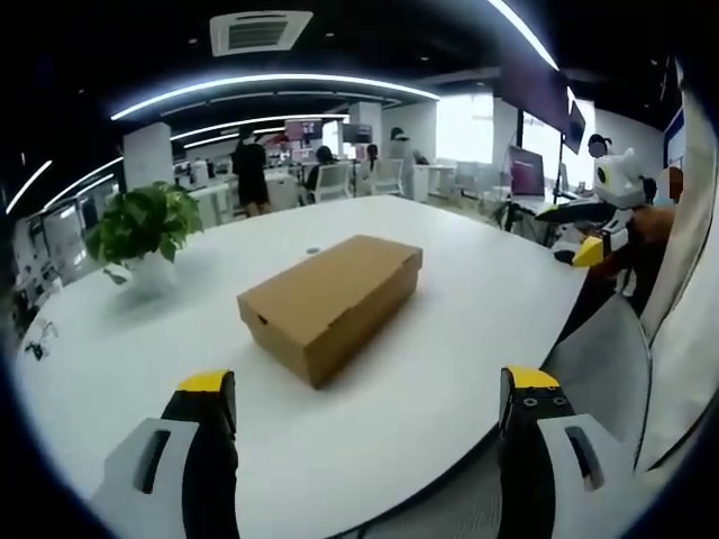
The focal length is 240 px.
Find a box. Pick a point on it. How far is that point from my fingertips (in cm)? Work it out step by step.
Where the fingertips would meet: at (363, 359), depth: about 12.4 cm
Box: at (312, 314), depth: about 27.9 cm
Ahead = object depth - fingertip depth = 27.9 - 12.4 = 15.5 cm
Right of the fingertips: about -6.5 cm
Down from the fingertips: about 0.7 cm
Straight-line distance = sqrt(ahead^2 + right^2 + down^2) = sqrt(15.5^2 + (-6.5)^2 + 0.7^2) = 16.8 cm
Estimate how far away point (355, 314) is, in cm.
30.2
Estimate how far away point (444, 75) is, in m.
3.39
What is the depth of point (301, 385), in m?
0.28
